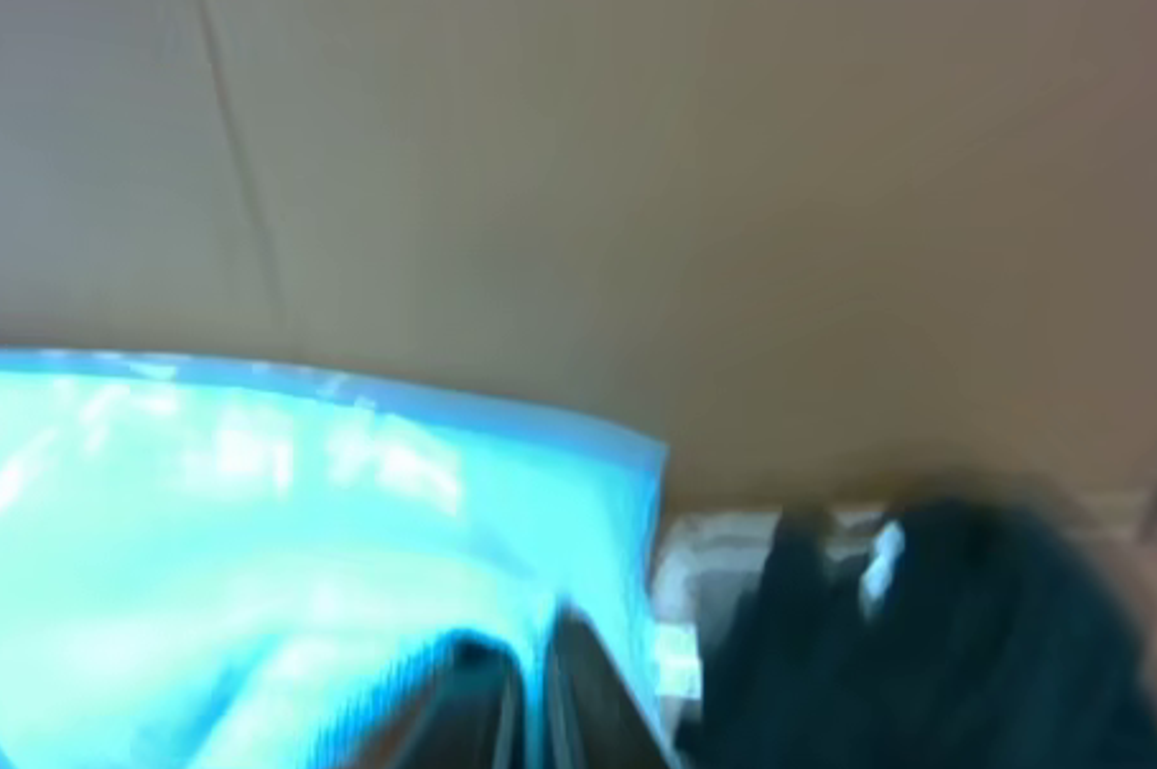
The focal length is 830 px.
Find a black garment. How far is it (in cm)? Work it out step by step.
Location: (949, 711)
Endpoints: (712, 658), (1140, 658)
Apparent size = 1140 - 712 = 428 px
Real size ≈ 24.0 cm
Distance from the camera = focal length × real size / apparent size = 830 × 24.0 / 428 = 46.5 cm
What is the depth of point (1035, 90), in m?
0.375
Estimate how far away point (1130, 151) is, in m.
0.403
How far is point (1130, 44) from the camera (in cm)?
35.9
